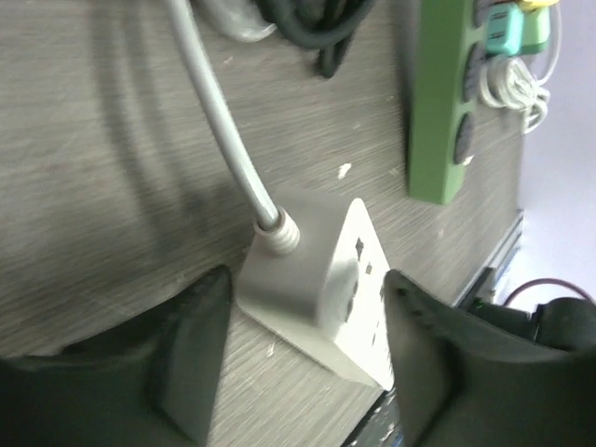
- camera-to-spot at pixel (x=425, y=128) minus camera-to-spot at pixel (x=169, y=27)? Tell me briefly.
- It's 5.1 inches farther away.
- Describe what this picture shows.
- A gripper's two dark fingers are on either side of a white block with a cord, on a grey wood-grain table with a green strip and some cables nearby.
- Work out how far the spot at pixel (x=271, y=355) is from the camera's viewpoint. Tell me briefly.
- Looks like 8.0 inches.
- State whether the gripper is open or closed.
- Open, fingers apart
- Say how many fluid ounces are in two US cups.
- Two US cups hold 16 US fluid ounces.
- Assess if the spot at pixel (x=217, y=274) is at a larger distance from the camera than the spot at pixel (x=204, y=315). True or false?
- True
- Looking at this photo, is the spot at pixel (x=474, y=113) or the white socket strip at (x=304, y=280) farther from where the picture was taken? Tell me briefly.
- The spot at pixel (x=474, y=113) is further away.
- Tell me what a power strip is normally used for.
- It lets several electrical devices be plugged into one power source.
